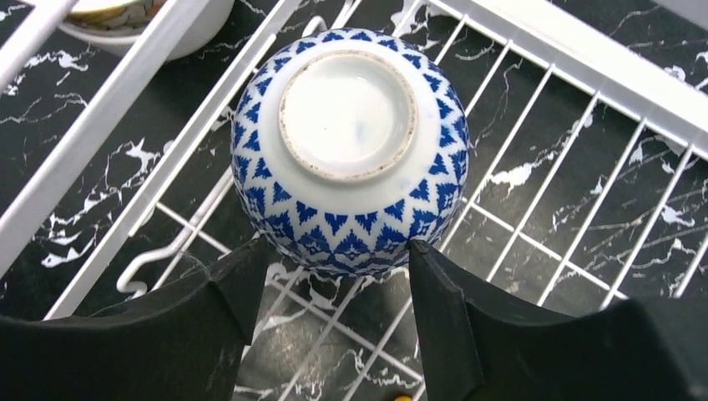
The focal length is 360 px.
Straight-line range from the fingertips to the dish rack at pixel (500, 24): 5.7 in.
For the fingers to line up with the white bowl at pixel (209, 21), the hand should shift 2.7 in to the left.
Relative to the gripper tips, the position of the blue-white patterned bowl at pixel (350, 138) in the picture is higher.
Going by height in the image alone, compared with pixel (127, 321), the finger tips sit higher.
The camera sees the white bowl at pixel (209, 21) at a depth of 7.6 in.
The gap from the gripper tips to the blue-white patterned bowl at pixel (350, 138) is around 1.8 in.
